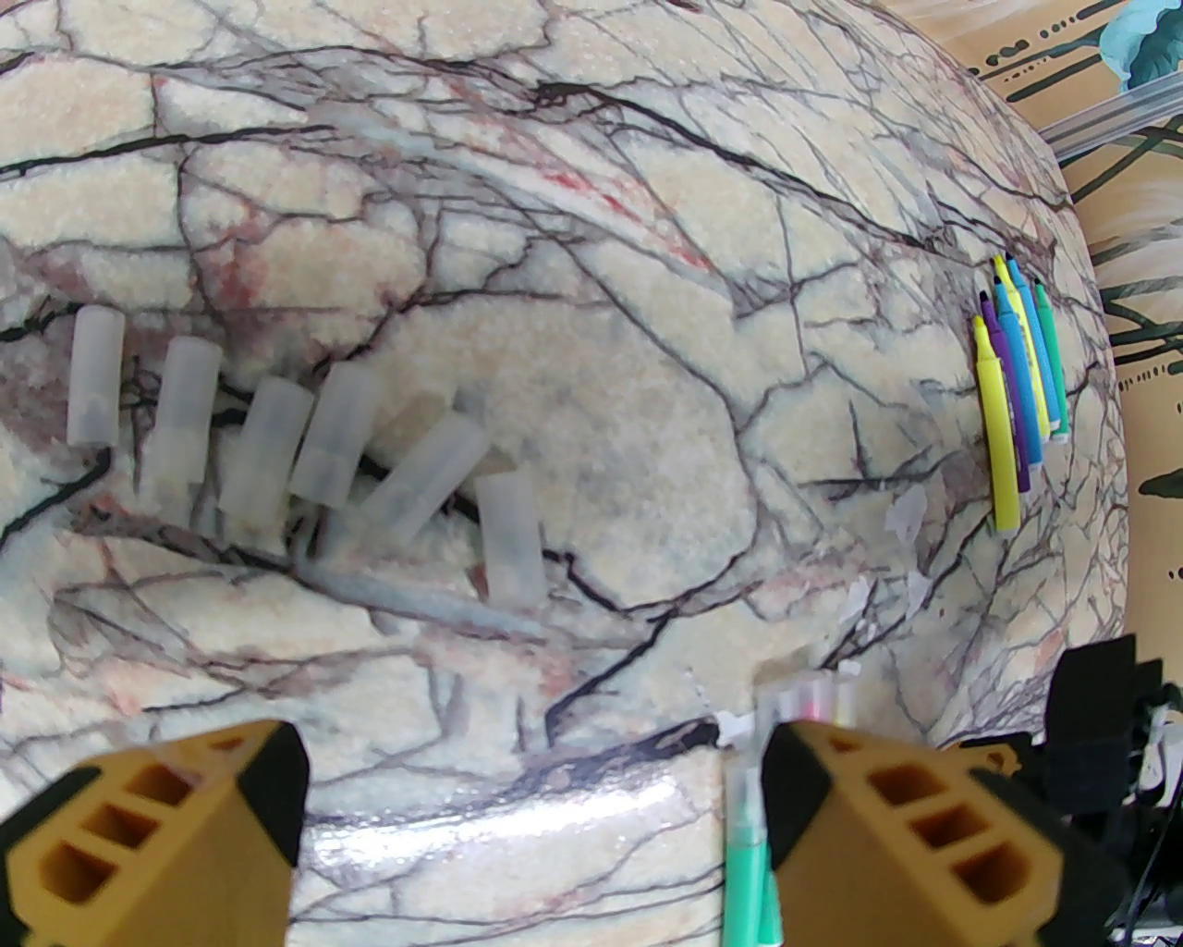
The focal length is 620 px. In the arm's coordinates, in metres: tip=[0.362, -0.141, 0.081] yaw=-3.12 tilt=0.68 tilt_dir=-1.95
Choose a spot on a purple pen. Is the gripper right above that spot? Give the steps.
Purple pen: pixel (987, 307)
Going straight down, the gripper lands at: (425, 659)
Offset right in the image ≈ 0.304 m
Offset up in the image ≈ 0.152 m
Image right, in the arm's axes = (cos(yaw), sin(yaw)) = (cos(-3.12), sin(-3.12)) = (-1.000, -0.022)
Image up, in the arm's axes = (-sin(yaw), cos(yaw)) = (0.022, -1.000)
Move = offset right · image right + offset up · image up = 0.304 · (-1.000, -0.022) + 0.152 · (0.022, -1.000) = (-0.301, -0.159) m
Goal = tip + move = (0.362, -0.141) + (-0.301, -0.159) = (0.061, -0.300) m
Length of the move = √((-0.301)² + (-0.159)²) = 0.340 m
Lined up (within 0.02 m)? 0.340 ≥ 0.02, so no
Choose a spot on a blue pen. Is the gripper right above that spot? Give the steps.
Blue pen: pixel (1024, 412)
Going straight down, the gripper lands at: (425, 659)
Offset right in the image ≈ 0.339 m
Offset up in the image ≈ 0.094 m
Image right, in the arm's axes = (cos(yaw), sin(yaw)) = (cos(-3.12), sin(-3.12)) = (-1.000, -0.022)
Image up, in the arm's axes = (-sin(yaw), cos(yaw)) = (0.022, -1.000)
Move = offset right · image right + offset up · image up = 0.339 · (-1.000, -0.022) + 0.094 · (0.022, -1.000) = (-0.337, -0.101) m
Goal = tip + move = (0.362, -0.141) + (-0.337, -0.101) = (0.025, -0.242) m
Length of the move = √((-0.337)² + (-0.101)²) = 0.352 m
Lined up (within 0.02 m)? 0.352 ≥ 0.02, so no
